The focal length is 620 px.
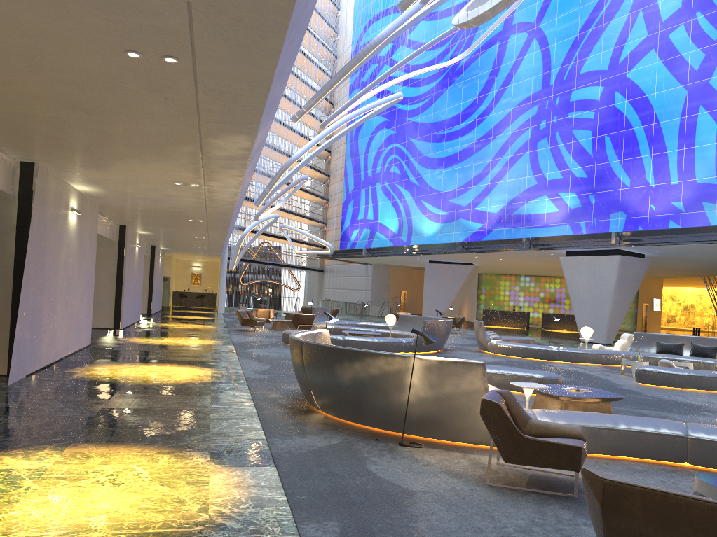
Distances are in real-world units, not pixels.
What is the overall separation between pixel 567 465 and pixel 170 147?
6271mm

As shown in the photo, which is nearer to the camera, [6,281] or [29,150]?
[29,150]

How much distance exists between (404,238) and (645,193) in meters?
17.4

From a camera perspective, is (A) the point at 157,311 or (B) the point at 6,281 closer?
(B) the point at 6,281

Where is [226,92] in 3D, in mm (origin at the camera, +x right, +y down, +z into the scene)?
(-1245, -1651, 5898)

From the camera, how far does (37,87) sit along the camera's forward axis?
6081 mm

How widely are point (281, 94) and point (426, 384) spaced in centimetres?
391

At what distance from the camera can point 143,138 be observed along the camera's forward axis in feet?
26.2

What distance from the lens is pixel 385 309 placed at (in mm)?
48908

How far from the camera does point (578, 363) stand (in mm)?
17484

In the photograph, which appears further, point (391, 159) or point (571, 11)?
point (391, 159)

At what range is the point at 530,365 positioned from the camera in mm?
16460

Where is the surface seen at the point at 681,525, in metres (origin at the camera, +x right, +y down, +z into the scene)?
(1.56, 1.24, 2.95)

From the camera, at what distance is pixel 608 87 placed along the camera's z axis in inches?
1100

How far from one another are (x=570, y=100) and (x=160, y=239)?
19994mm

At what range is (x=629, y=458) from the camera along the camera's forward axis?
22.1ft

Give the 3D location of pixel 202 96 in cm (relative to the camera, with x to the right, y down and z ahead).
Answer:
(-151, -166, 605)

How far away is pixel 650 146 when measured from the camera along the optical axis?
2592 centimetres

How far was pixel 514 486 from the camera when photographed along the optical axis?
5.48 metres

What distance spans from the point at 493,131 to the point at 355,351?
96.2ft

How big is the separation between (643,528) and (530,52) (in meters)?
32.6

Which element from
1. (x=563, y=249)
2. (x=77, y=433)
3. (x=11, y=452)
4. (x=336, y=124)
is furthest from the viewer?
(x=336, y=124)

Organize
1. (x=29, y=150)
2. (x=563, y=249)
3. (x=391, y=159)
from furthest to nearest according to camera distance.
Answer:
(x=391, y=159) > (x=563, y=249) > (x=29, y=150)
